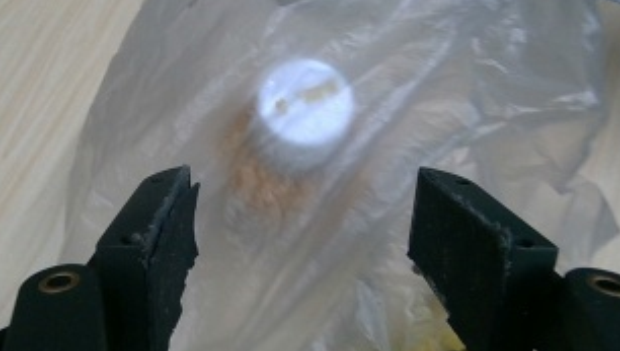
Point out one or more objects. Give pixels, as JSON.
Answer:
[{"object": "bottle cap", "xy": [302, 114]}]

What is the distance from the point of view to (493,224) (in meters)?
0.079

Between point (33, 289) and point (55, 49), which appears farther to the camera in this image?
point (55, 49)

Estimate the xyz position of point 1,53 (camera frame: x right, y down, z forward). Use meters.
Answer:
(-0.227, -0.089, 0.297)

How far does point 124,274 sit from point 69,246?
230 mm

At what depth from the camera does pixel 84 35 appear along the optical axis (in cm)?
31.0

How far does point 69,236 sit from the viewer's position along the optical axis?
262 mm

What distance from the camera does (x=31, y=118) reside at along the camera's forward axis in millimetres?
286

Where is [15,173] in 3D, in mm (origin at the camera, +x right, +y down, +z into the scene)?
(-198, -1, 274)

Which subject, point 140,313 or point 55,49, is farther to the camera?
point 55,49

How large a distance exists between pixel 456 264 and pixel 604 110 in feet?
1.031

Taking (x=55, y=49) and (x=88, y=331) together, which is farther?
(x=55, y=49)

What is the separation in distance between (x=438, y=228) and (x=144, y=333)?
2.41 inches

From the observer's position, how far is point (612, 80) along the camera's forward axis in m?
0.354

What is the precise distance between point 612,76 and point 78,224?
39.9 cm

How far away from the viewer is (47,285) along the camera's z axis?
0.204ft

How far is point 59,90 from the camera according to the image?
0.295 m

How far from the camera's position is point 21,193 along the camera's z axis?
27.1 cm
